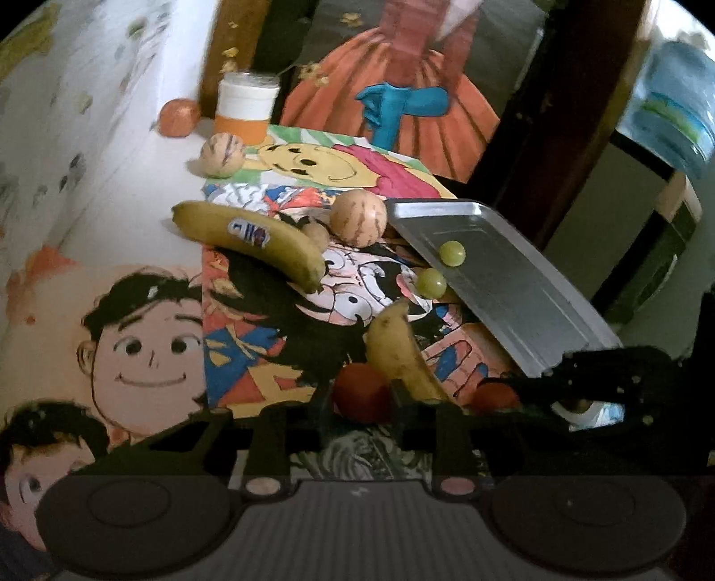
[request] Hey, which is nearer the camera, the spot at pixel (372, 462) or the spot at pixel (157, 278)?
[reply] the spot at pixel (372, 462)
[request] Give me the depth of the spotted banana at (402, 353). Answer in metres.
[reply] 0.171 m
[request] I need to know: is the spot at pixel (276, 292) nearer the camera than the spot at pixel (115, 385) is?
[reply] no
